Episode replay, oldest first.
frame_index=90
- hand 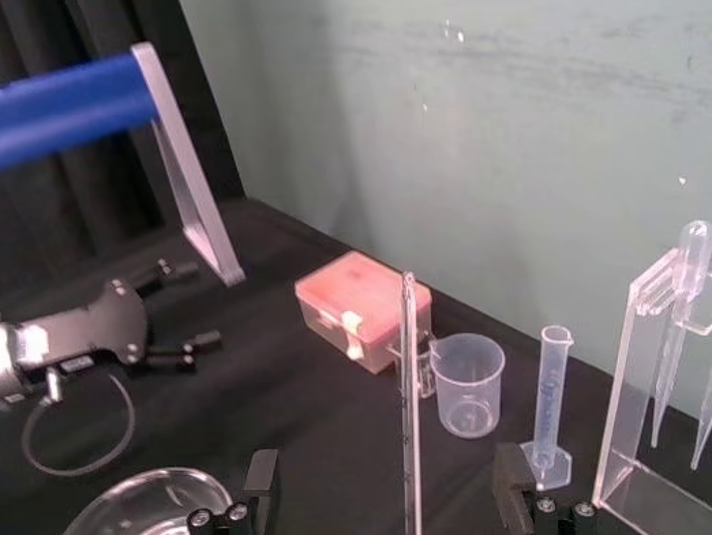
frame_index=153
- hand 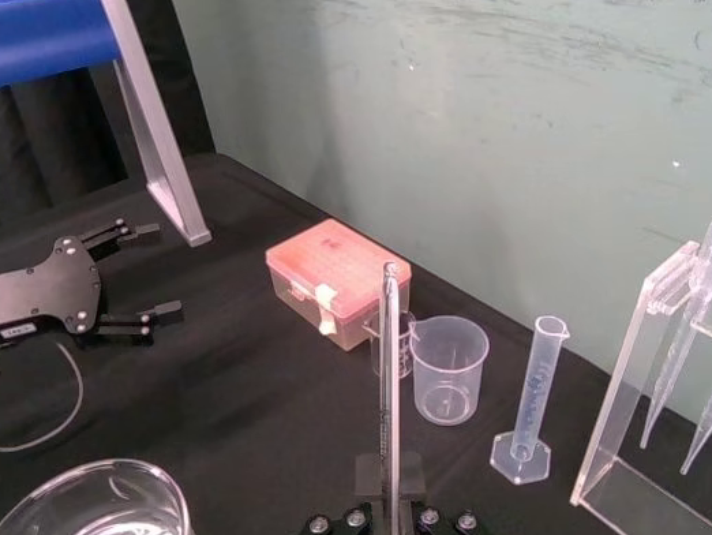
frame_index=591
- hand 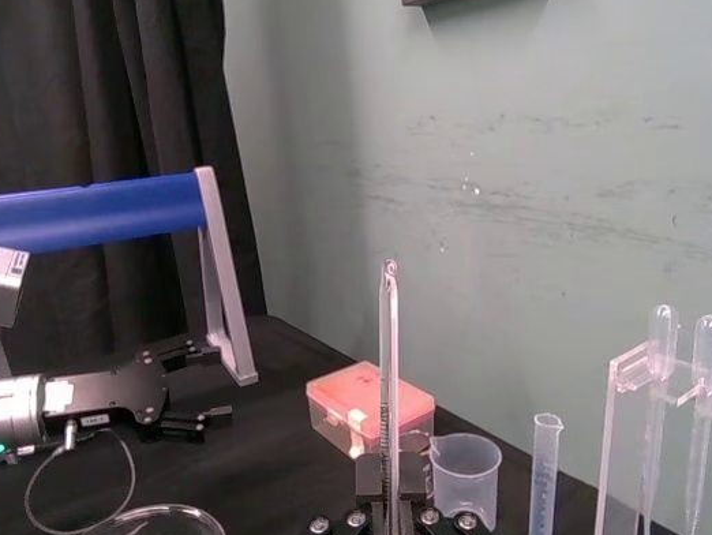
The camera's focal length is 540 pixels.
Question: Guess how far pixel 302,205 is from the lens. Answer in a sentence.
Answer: The scene depth at pixel 302,205 is 132.7cm.

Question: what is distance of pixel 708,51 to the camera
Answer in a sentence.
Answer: By my estimate, pixel 708,51 is 55.3cm from the camera.

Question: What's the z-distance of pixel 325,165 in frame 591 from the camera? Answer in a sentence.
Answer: The distance between the camera and pixel 325,165 in frame 591 comes out to 120.2cm.

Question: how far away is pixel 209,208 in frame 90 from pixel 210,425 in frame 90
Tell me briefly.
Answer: Straight-line distance, pixel 210,425 in frame 90 to pixel 209,208 in frame 90: 27.0cm.

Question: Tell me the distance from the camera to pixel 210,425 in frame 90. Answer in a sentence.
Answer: From where the picture was taken, pixel 210,425 in frame 90 is about 48.5cm away.

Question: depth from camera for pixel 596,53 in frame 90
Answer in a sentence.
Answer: In camera coordinates, pixel 596,53 in frame 90 has a depth of 61.3cm.

